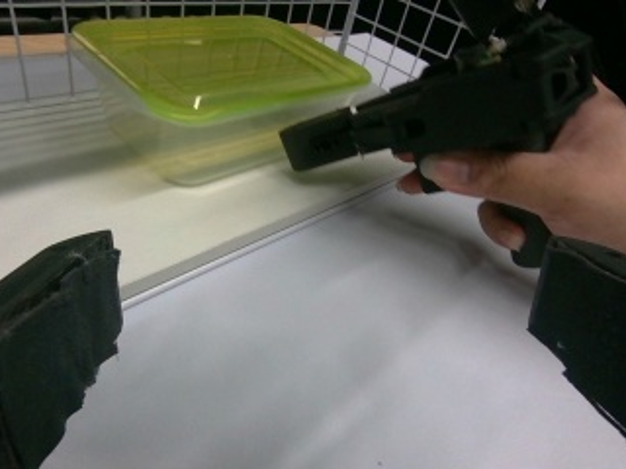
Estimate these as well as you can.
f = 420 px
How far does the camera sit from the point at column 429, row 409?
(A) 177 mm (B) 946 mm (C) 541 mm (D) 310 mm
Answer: (A) 177 mm
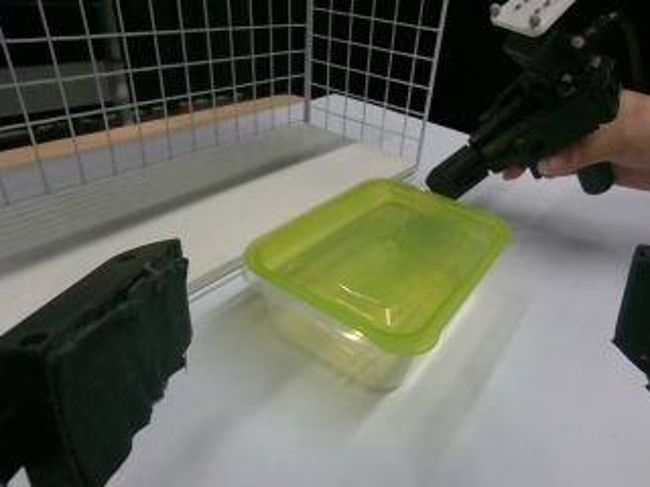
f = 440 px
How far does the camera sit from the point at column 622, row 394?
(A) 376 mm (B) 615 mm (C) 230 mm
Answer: (C) 230 mm
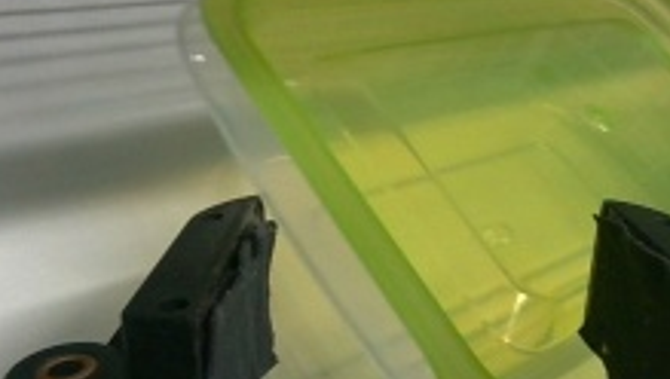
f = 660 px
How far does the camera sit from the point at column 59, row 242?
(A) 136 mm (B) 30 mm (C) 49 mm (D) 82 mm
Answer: (A) 136 mm
